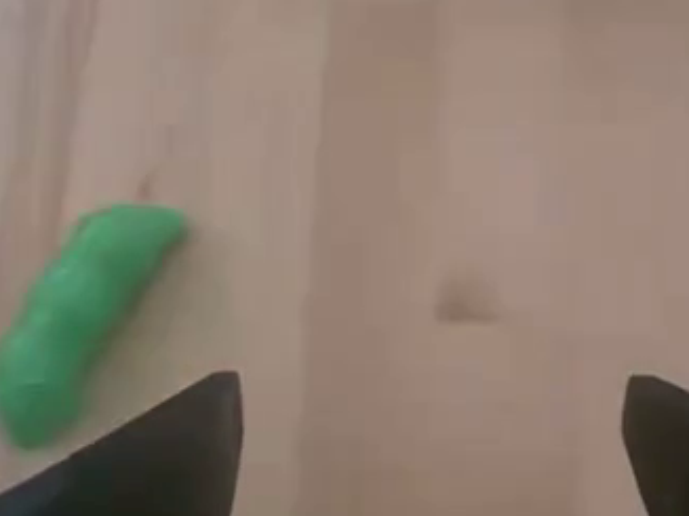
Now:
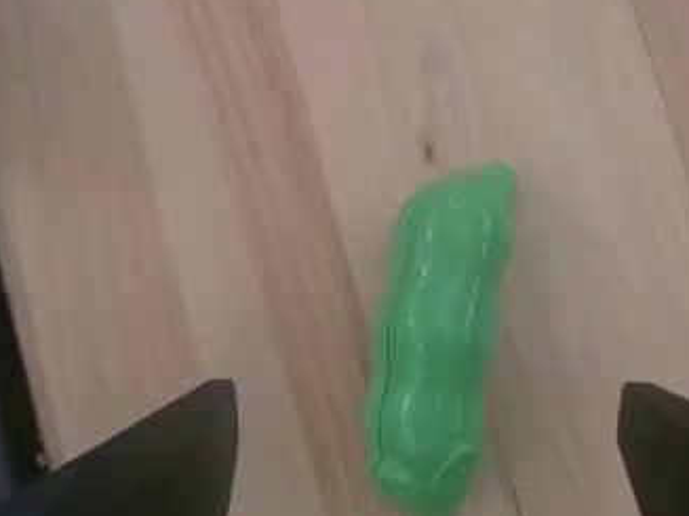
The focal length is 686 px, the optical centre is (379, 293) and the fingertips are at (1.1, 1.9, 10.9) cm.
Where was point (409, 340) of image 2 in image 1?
[40, 302]
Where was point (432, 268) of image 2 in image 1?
[78, 258]
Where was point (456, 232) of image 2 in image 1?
[102, 240]
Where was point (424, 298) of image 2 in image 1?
[62, 275]
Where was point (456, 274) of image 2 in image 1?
[90, 267]
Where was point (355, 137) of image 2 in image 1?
[99, 168]
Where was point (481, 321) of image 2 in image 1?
[97, 304]
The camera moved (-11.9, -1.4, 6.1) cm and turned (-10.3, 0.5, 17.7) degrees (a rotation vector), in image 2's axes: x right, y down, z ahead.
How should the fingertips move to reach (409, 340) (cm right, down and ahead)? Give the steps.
Match in image 1: (40, 302)
Lens distortion: small
With the camera's turn undone = (40, 302) rotated by (10.3, -0.5, -17.7) degrees = (33, 284)
Shift in x = 33 - 409 = -376 px
Pixels from centre = 33 - 379 = -346 px
Depth = (focal length * move right - pixels from centre * move ahead) / shift = (686 * (-11.9) - (-346) * 6.1) / (-376) = (-8163.4 - (-2110.6)) / (-376) = -6052.8 / (-376) = 16.1 cm
Right of the camera = (x - centre x) * depth / focal length = (409 - 379) * 16.1 / 686 = 0.7 cm
Down from the camera = (y - centre y) * depth / focal length = (340 - 293) * 16.1 / 686 = 1.1 cm
Offset = (right, down, depth) - fingertips = (0.7, 1.1, 16.1) - (1.1, 1.9, 10.9) = (-0.4, -0.8, 5.2) cm
Between the fingers? no
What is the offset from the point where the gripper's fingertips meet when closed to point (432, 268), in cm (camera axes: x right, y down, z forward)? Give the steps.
Match in image 1: (78, 258)
Lens distortion: small
With the camera's turn undone = (78, 258) rotated by (10.3, -0.5, -17.7) degrees = (51, 231)
Shift in x = 51 - 432 = -381 px
Pixels from centre = 51 - 379 = -328 px
Depth = (focal length * move right - pixels from centre * move ahead) / shift = (686 * (-11.9) - (-328) * 6.1) / (-381) = (-8163.4 - (-2000.8)) / (-381) = -6162.6 / (-381) = 16.2 cm
Right of the camera = (x - centre x) * depth / focal length = (432 - 379) * 16.2 / 686 = 1.3 cm
Down from the camera = (y - centre y) * depth / focal length = (268 - 293) * 16.2 / 686 = -0.6 cm
Offset = (right, down, depth) - fingertips = (1.3, -0.6, 16.2) - (1.1, 1.9, 10.9) = (0.2, -2.5, 5.3) cm
Between the fingers? no
